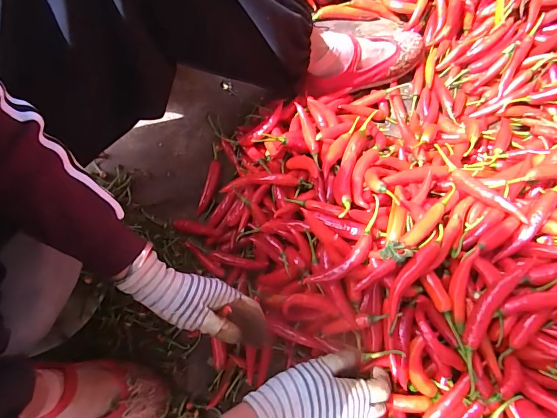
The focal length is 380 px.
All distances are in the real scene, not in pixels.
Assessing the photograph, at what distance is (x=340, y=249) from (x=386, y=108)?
338mm

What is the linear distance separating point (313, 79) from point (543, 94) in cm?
37.8

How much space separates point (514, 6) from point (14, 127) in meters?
0.75

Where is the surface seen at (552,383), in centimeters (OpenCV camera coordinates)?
(30.5, 19.5, 42.3)

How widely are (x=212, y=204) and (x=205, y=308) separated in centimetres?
22.9

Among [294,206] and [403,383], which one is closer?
[403,383]

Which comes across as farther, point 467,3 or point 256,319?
point 467,3

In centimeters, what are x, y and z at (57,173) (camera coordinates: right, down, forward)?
(-20.8, -3.4, 35.6)

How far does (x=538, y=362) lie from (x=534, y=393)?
0.04 metres

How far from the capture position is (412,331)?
44.5 cm

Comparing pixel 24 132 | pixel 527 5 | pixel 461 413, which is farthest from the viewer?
pixel 527 5

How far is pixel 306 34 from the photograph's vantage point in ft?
1.80

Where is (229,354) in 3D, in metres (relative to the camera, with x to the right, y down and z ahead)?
(-0.069, 0.203, 0.529)

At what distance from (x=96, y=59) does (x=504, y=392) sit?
716 millimetres

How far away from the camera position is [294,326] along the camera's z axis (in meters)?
0.52

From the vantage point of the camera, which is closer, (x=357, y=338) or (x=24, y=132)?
(x=24, y=132)

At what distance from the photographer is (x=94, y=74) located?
2.044ft

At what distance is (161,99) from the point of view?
643 millimetres

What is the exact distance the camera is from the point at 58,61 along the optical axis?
1.992 ft

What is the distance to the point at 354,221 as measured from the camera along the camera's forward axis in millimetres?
466

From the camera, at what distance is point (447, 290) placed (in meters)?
0.44

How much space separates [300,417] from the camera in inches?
15.77

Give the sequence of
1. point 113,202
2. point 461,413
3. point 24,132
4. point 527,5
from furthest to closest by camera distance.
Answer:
point 527,5, point 461,413, point 113,202, point 24,132
